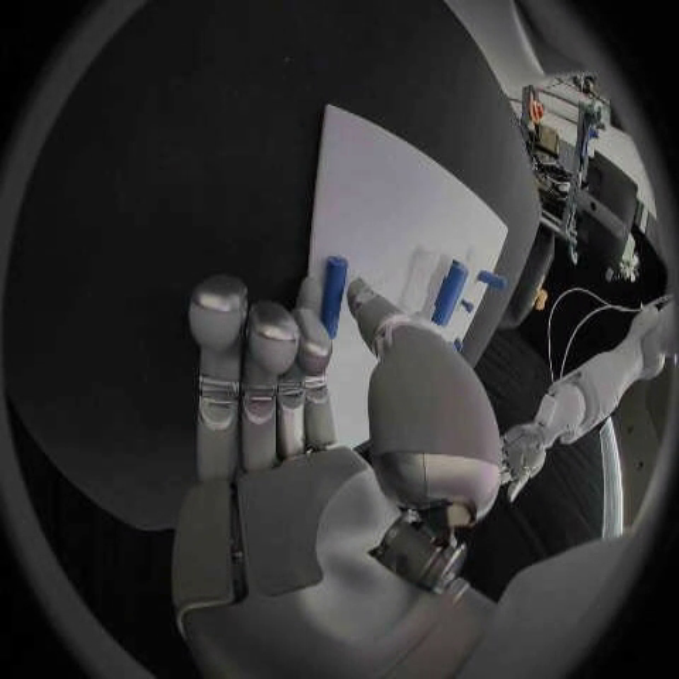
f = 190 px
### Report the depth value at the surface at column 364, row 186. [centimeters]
11.1

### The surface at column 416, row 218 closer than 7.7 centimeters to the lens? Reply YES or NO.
NO

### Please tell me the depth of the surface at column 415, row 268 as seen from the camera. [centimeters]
17.3

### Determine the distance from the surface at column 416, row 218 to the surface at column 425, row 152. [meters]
0.048

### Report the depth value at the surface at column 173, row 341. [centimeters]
10.3

